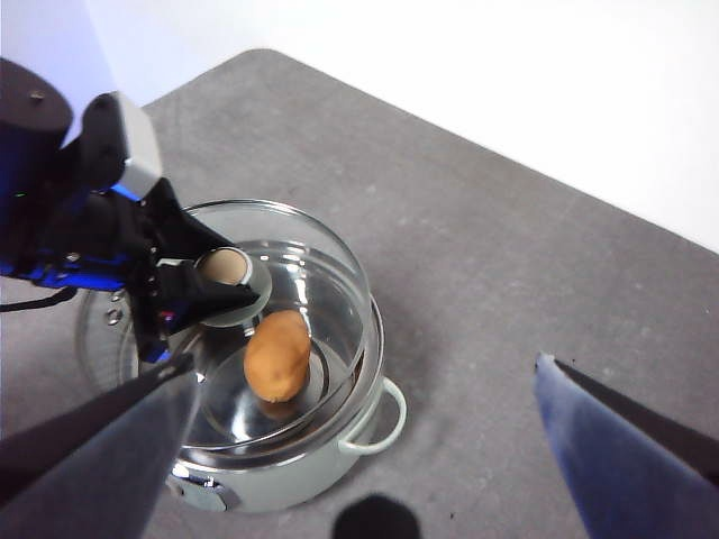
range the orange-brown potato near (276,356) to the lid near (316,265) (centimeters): 10
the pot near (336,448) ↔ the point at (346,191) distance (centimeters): 44
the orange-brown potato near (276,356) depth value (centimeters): 48
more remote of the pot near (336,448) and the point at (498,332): point at (498,332)
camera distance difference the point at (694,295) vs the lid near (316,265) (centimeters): 15
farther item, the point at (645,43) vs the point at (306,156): point at (306,156)
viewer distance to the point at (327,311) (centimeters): 53
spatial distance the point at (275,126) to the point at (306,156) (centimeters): 10
